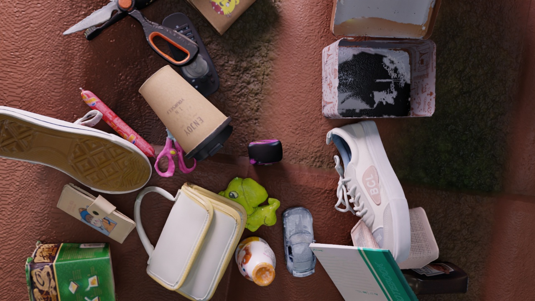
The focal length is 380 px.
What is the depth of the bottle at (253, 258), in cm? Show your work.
Edge pixels: (257, 236), (257, 284)
Actual size parallel to the image plane ≈ 7.8 cm
Apparent size = 284 - 236 = 48 px
Depth = focal length · actual size / apparent size = 380 · 7.8 / 48 = 61.8 cm
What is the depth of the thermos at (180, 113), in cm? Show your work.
Edge pixels: (144, 82), (220, 147)
Actual size parallel to the image plane ≈ 15.4 cm
Apparent size = √((220 - 144)² + (147 - 82)²) = 100 px
Depth = focal length · actual size / apparent size = 380 · 15.4 / 100 = 58.5 cm
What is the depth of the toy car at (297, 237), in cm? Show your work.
Edge pixels: (296, 206), (301, 277)
Actual size parallel to the image plane ≈ 12.4 cm
Apparent size = √((301 - 296)² + (277 - 206)²) = 71 px
Depth = focal length · actual size / apparent size = 380 · 12.4 / 71 = 66.4 cm
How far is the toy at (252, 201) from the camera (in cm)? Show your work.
Edge pixels: (231, 180), (274, 224)
Actual size parallel to the image plane ≈ 10.4 cm
Apparent size = √((274 - 231)² + (224 - 180)²) = 62 px
Depth = focal length · actual size / apparent size = 380 · 10.4 / 62 = 63.7 cm
